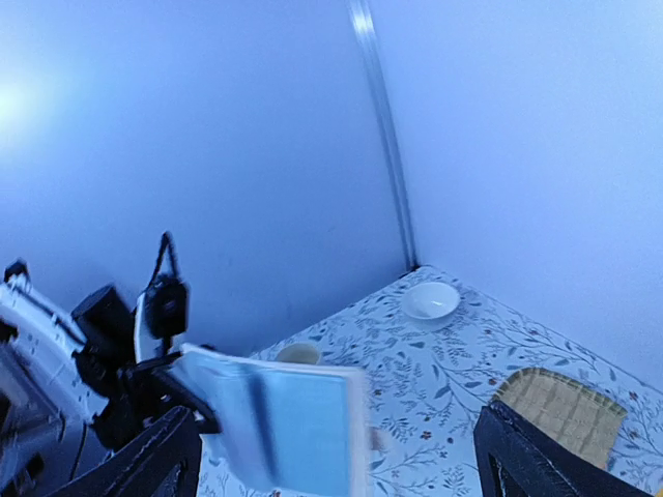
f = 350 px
Operator: Okay, the surface at (419, 67) versus the surface at (84, 75): which one's closer to the camera?
A: the surface at (84, 75) B: the surface at (419, 67)
Robot: A: the surface at (84, 75)
Operator: At what distance from the camera does the surface at (601, 456) appear?
A: 51.1 cm B: 32.1 cm C: 81.3 cm
Robot: B: 32.1 cm
Operator: Is the surface at (294, 57) at less than 30 cm from the camera?
A: Yes B: No
Robot: B: No
Operator: What depth would a depth sensor at the camera report for the surface at (60, 268)?
A: 124.9 cm B: 184.8 cm C: 84.4 cm D: 57.0 cm
Robot: D: 57.0 cm
Operator: Compute the depth of the surface at (87, 55) in camera coordinates.
A: 48.1 cm B: 102.7 cm C: 150.2 cm D: 70.3 cm
Robot: A: 48.1 cm
Operator: how far the surface at (601, 456) from the surface at (87, 55)
A: 22.8 cm B: 105.2 cm C: 10.6 cm D: 49.0 cm
Robot: B: 105.2 cm
Operator: Give me the range from the camera to the surface at (343, 375).
A: 19.4 cm B: 36.0 cm C: 10.5 cm
Robot: A: 19.4 cm
Operator: I'm wondering how far the surface at (419, 67) is from the surface at (294, 57).
A: 42.0 cm B: 25.7 cm C: 68.6 cm
Robot: B: 25.7 cm
